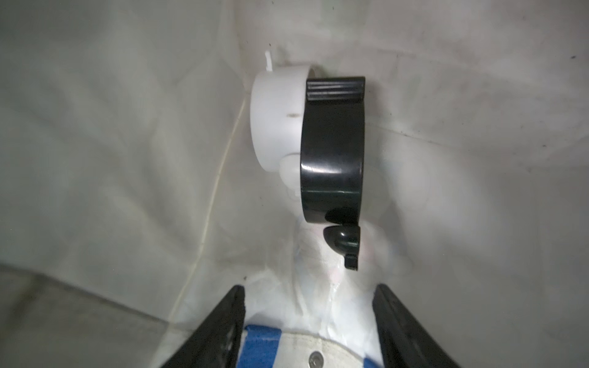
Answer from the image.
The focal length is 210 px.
dist the point at x=424, y=343 to the point at x=418, y=346 (centimeters): 0.3
the point at x=381, y=336 observed depth (centimeters): 8.5
camera-nearest of the point at x=396, y=354 and the point at x=235, y=333: point at x=396, y=354
viewer distance to the point at x=203, y=327 (centimeters): 7.5
d(the point at x=235, y=333, the point at x=203, y=327) (centimeters): 2.6
distance between the point at x=200, y=356 and the point at x=396, y=354 (centimeters): 6.7
the point at x=418, y=346 depth (from camera) (centimeters): 6.4
the point at x=200, y=356 depth estimate (centimeters): 6.8
